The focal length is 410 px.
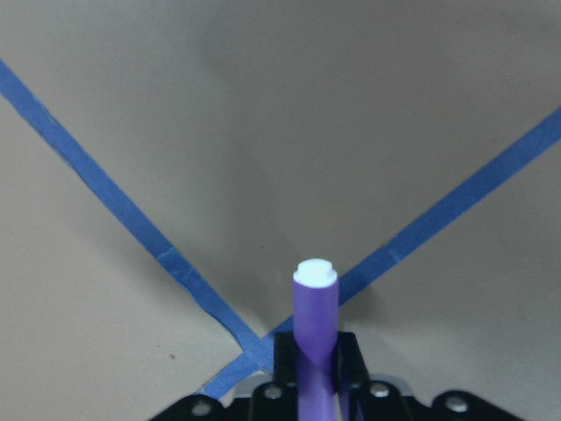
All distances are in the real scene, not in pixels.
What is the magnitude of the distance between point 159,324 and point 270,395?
80mm

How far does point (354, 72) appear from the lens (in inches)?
5.87

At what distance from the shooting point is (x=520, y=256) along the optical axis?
16.0 centimetres

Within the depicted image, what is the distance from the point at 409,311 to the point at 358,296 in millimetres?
22

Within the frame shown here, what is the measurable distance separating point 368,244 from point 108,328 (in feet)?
0.387

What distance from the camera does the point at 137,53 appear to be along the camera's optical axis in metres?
0.152

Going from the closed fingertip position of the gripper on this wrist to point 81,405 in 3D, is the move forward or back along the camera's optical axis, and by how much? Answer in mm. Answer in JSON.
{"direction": "forward", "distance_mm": 26}

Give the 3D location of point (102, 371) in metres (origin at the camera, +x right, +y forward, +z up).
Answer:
(-0.081, 0.182, -0.071)

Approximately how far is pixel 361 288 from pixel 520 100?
92 millimetres

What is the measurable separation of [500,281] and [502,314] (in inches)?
0.57

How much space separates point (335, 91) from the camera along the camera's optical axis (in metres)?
0.151

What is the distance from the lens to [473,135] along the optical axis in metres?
0.151

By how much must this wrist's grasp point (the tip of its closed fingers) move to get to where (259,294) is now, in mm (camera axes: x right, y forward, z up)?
(-22, 10, 23)

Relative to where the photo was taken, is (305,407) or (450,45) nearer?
(305,407)

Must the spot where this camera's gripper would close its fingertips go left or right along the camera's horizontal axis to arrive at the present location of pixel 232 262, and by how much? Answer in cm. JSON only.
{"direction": "left", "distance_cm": 3.3}

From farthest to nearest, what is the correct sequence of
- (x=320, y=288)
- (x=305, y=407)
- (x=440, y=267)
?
(x=440, y=267) → (x=320, y=288) → (x=305, y=407)

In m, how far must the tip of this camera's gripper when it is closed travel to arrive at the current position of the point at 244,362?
0.035

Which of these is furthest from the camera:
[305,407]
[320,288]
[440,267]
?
[440,267]

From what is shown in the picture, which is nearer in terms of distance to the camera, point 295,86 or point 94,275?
point 295,86

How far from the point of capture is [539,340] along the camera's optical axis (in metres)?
0.167

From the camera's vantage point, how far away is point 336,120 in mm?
153

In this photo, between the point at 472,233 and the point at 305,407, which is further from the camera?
the point at 472,233

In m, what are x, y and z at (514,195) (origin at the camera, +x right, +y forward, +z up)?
(0.089, 0.155, 0.006)

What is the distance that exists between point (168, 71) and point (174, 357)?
0.392ft

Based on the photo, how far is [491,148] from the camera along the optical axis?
0.152 metres

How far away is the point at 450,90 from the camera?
149 millimetres

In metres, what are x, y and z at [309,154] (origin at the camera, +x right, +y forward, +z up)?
(0.010, 0.157, 0.022)
